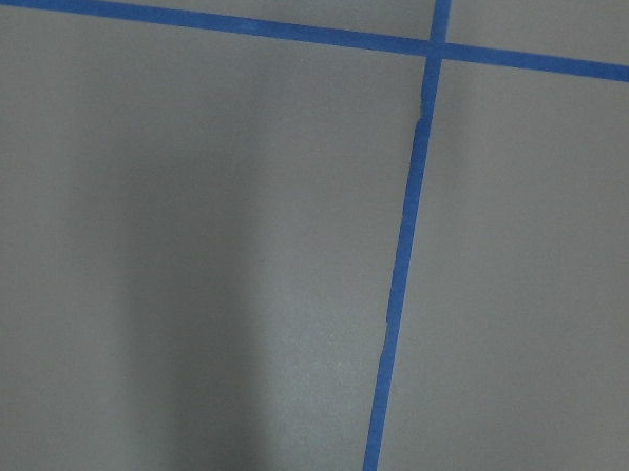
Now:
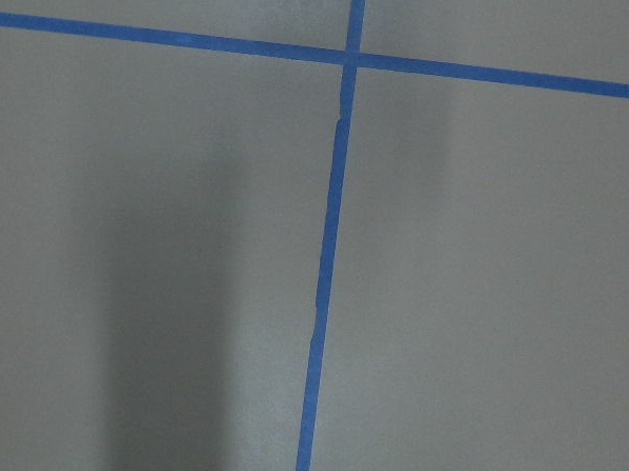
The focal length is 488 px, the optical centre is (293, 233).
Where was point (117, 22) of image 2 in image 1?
[174, 6]
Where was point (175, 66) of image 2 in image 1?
[239, 57]
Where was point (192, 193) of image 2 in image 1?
[256, 197]
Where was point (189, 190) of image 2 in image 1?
[253, 194]
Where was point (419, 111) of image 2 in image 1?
[509, 109]
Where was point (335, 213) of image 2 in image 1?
[411, 221]
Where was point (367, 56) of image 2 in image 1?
[454, 46]
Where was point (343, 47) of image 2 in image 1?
[427, 37]
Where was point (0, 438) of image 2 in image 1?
[56, 448]
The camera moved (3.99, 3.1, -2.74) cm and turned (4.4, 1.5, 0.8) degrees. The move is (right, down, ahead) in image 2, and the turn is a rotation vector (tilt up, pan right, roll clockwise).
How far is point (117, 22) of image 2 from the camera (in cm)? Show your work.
In image 1: (174, 6)
Lens distortion: small
Without the rotation = (174, 6) rotated by (-4.4, -1.5, -0.8) degrees = (162, 50)
Parallax in x = 162 - 117 = 45 px
Pixels from centre = 162 - 293 = -131 px
Depth = (focal length * move right - pixels from centre * move ahead) / parallax = (488 * 3.99 - (-131) * (-2.74)) / 45 = (1947.12 - 358.94) / 45 = 1588.18 / 45 = 35.3 cm
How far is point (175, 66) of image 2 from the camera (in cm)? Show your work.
In image 1: (239, 57)
Lens distortion: small
Without the rotation = (239, 57) rotated by (-4.4, -1.5, -0.8) degrees = (225, 99)
Parallax in x = 225 - 175 = 50 px
Pixels from centre = 225 - 293 = -68 px
Depth = (focal length * move right - pixels from centre * move ahead) / parallax = (488 * 3.99 - (-68) * (-2.74)) / 50 = (1947.12 - 186.32) / 50 = 1760.8 / 50 = 35.2 cm
